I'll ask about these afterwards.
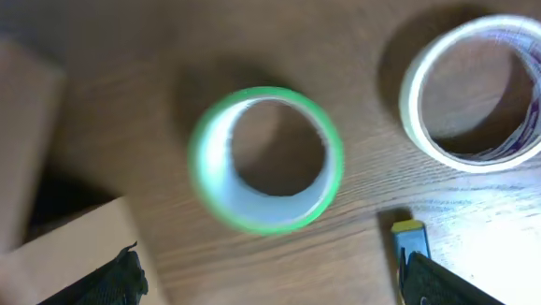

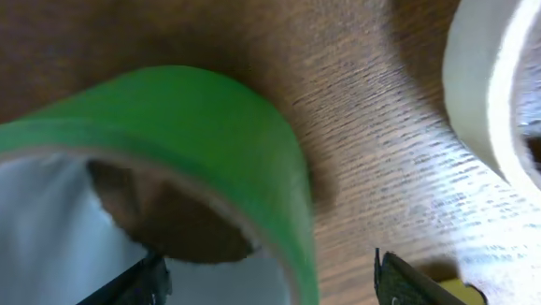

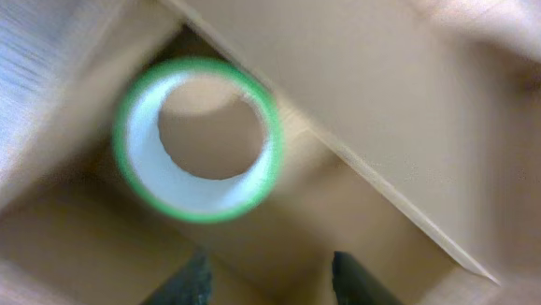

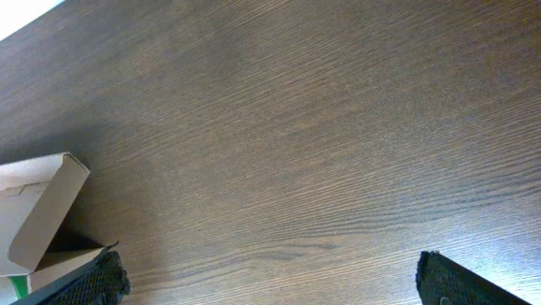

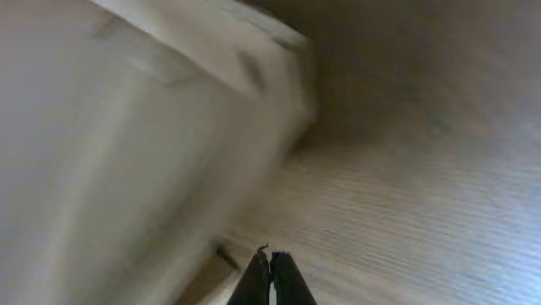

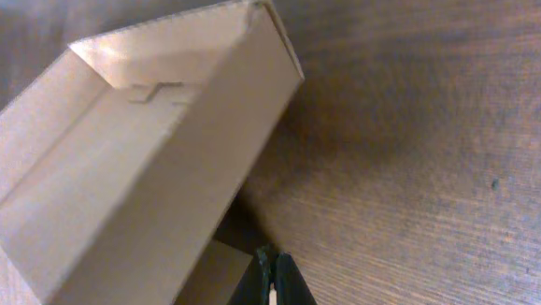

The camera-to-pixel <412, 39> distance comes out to 12.2cm.
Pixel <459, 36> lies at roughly 11.1cm from the camera.
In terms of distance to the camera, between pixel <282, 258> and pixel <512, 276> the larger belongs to pixel <512, 276>.
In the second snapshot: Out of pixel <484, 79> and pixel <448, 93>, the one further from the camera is pixel <448, 93>.
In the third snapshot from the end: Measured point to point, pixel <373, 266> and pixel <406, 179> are 9.9cm apart.
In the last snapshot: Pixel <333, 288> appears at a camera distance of 15.3cm.
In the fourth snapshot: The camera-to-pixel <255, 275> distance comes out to 35.5cm.
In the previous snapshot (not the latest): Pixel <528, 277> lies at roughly 9.5cm from the camera.
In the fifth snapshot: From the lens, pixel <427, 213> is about 10.8cm away.
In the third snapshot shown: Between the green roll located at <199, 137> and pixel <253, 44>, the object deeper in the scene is the green roll located at <199, 137>.
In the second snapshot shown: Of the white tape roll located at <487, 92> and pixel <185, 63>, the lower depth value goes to the white tape roll located at <487, 92>.
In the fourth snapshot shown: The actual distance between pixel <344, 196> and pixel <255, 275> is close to 14.1cm.
